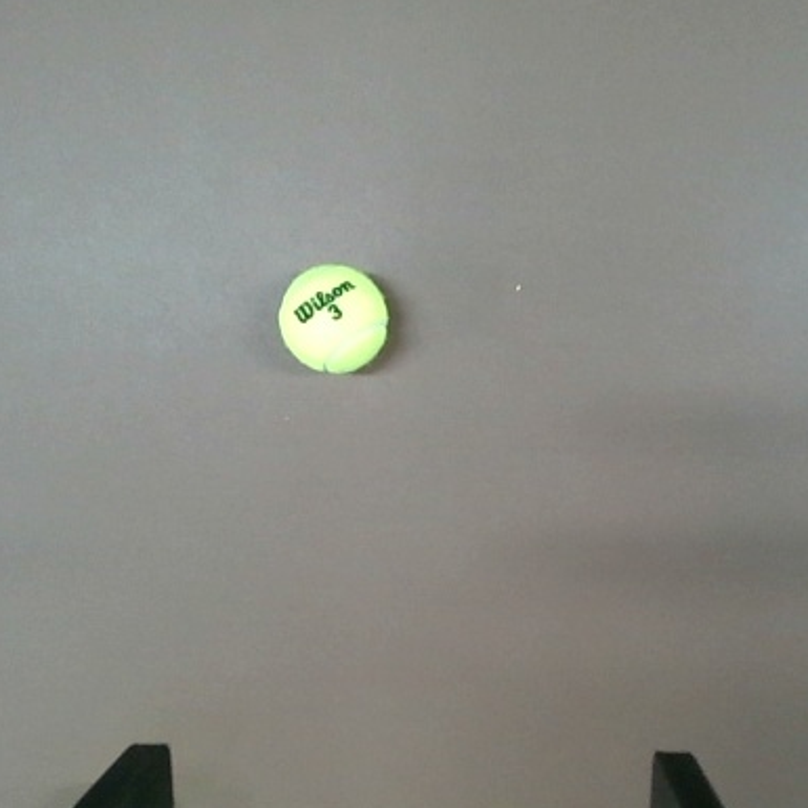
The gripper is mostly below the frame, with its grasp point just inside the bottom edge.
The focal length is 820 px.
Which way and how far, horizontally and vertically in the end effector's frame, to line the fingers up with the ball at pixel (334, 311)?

2.7 inches left / 5.6 inches up

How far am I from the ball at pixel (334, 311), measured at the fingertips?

15.0 inches

